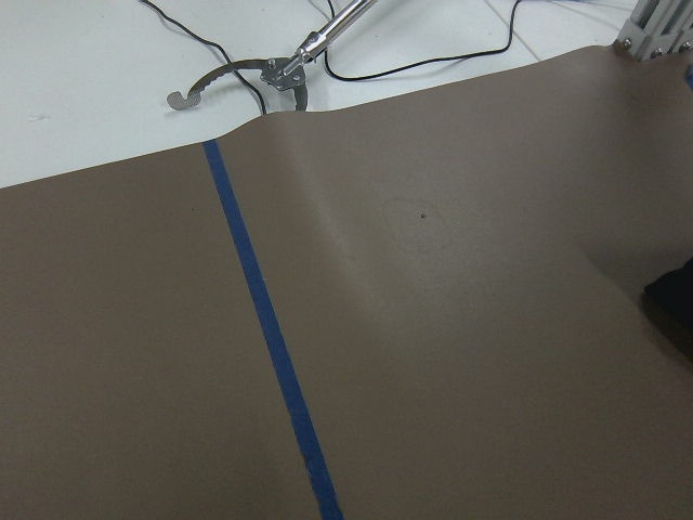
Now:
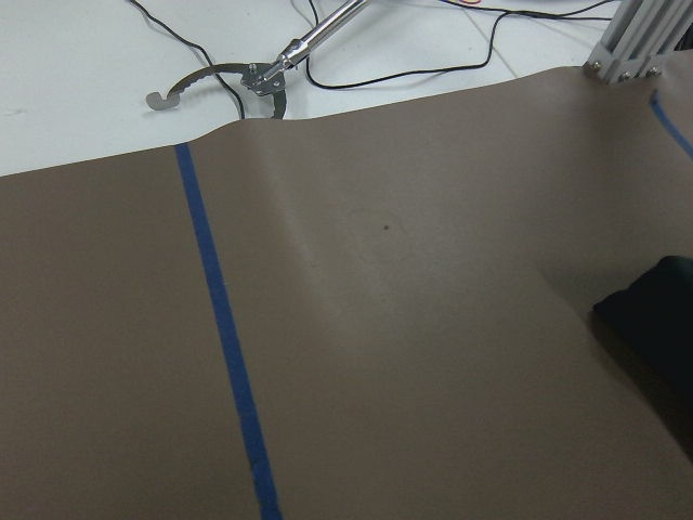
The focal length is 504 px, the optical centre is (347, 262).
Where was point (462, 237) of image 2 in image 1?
[503, 223]
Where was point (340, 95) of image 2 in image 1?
[361, 87]
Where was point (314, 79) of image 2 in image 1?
[333, 72]
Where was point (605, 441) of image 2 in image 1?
[666, 426]
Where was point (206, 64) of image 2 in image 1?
[224, 61]
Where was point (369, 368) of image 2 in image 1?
[417, 360]
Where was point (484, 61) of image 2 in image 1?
[505, 45]
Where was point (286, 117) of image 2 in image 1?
[309, 110]
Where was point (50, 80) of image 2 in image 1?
[70, 85]
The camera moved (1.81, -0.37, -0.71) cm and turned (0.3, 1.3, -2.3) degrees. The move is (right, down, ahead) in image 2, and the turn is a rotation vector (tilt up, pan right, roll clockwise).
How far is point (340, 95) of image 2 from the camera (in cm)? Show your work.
Same point in image 1: (361, 87)
Lens distortion: small
Without the rotation = (361, 87) rotated by (-0.3, -1.3, 2.3) degrees = (356, 91)
Parallax in x = 356 − 340 = 16 px
Pixels from centre = 356 − 347 = 9 px
Depth = (focal length × move right − pixels from centre × move ahead) ÷ parallax = (504 × 1.81 − 9 × (-0.71)) ÷ 16 = (912.24 − (-6.39)) ÷ 16 = 918.63 ÷ 16 = 57.4 cm
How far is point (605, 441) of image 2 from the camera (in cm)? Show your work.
Same point in image 1: (666, 426)
Lens distortion: small
Without the rotation = (666, 426) rotated by (-0.3, -1.3, 2.3) degrees = (644, 439)
Parallax in x = 644 − 605 = 39 px
Pixels from centre = 644 − 347 = 297 px
Depth = (focal length × move right − pixels from centre × move ahead) ÷ parallax = (504 × 1.81 − 297 × (-0.71)) ÷ 39 = (912.24 − (-210.87)) ÷ 39 = 1123.11 ÷ 39 = 28.8 cm
